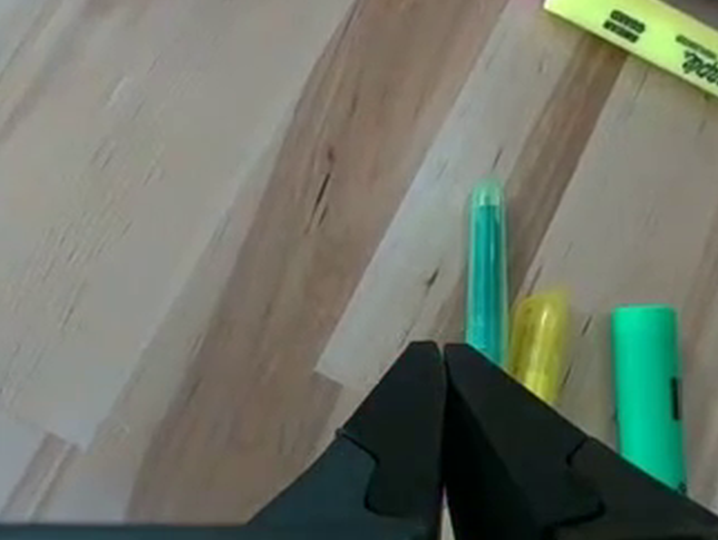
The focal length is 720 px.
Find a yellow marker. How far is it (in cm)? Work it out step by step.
Location: (540, 340)
Edges: (512, 345), (568, 348)
Apparent span = sqrt((568 - 512)**2 + (348 - 345)**2) = 56 px
Physical span ~ 1.7 cm
Distance = focal length * physical span / apparent span = 720 * 1.7 / 56 = 21.9 cm
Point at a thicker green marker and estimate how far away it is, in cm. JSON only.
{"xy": [645, 384], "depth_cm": 20.8}
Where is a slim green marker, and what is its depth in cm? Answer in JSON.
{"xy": [484, 273], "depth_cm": 21.4}
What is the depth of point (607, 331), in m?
0.221
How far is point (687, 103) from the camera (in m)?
0.240
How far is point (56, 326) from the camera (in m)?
0.200
